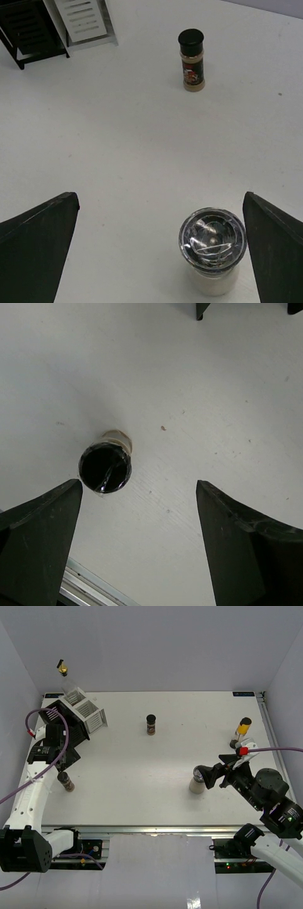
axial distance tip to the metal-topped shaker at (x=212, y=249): 37 mm.
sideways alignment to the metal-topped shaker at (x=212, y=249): Right 43 mm.
